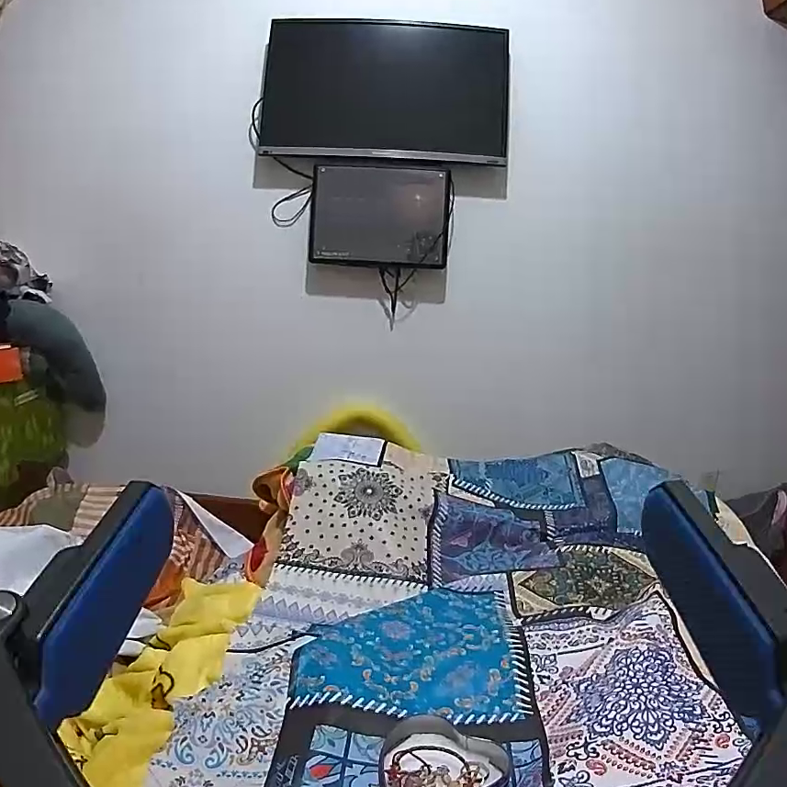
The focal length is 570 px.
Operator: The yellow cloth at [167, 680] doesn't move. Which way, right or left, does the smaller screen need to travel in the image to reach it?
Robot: left
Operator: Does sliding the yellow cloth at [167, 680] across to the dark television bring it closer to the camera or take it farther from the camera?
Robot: farther
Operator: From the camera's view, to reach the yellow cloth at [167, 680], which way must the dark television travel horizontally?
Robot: left
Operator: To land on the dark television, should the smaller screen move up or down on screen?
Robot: up
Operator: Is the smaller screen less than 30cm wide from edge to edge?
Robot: Nope.
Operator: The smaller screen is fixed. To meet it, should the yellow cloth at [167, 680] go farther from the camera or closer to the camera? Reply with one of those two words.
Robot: farther
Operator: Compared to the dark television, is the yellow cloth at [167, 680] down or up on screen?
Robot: down
